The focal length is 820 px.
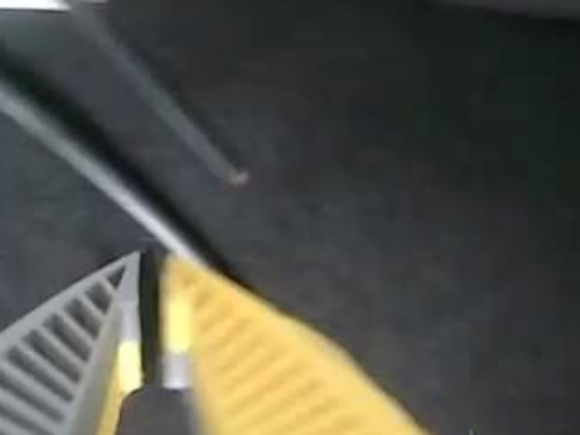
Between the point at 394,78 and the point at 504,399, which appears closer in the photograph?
the point at 394,78

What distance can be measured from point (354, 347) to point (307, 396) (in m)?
0.069

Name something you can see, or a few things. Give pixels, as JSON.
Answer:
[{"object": "black cable", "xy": [11, 100]}]

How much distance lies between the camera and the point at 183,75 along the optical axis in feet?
0.478

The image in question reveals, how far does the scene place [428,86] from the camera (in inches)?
5.80

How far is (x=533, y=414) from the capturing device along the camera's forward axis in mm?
174

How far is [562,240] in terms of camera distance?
0.159 meters

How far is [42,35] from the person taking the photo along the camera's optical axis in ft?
0.465

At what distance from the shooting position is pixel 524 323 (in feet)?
0.545

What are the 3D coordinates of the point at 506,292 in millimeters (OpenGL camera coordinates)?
(40, -14, -164)

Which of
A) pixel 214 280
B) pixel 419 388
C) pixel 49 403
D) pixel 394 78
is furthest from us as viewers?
pixel 419 388

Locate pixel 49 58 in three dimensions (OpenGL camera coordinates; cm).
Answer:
(-4.3, 2.9, -14.4)

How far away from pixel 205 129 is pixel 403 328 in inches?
2.18

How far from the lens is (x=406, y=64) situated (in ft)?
0.478

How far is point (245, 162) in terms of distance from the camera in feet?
0.500

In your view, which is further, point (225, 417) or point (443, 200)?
point (443, 200)

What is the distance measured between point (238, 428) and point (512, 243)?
0.265 feet

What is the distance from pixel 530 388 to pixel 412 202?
46 millimetres
